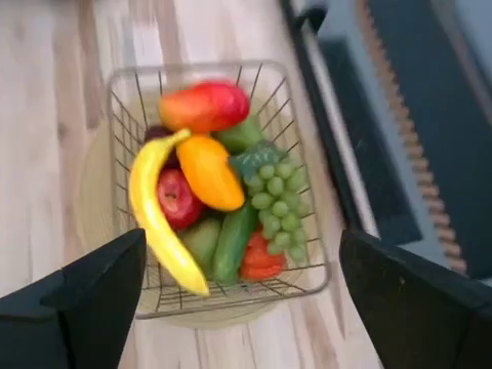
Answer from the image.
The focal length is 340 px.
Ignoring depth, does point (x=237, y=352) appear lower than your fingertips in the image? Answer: yes
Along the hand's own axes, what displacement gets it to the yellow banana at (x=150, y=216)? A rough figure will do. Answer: left 8 cm / down 10 cm / forward 23 cm
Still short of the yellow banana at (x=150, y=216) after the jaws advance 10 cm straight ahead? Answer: yes
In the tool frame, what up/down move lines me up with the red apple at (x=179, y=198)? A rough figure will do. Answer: down 10 cm
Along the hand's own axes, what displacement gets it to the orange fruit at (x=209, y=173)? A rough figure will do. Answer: left 1 cm / down 6 cm / forward 25 cm
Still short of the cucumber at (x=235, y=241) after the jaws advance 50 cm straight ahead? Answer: no
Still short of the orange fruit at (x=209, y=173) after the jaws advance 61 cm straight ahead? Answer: no
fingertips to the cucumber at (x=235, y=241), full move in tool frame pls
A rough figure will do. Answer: right 1 cm / down 13 cm / forward 23 cm
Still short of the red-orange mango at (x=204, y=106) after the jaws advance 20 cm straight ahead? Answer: yes
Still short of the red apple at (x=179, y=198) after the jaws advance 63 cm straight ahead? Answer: no
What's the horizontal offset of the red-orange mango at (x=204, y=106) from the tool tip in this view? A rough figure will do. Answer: left 2 cm
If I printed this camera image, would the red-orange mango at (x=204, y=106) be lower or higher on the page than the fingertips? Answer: higher
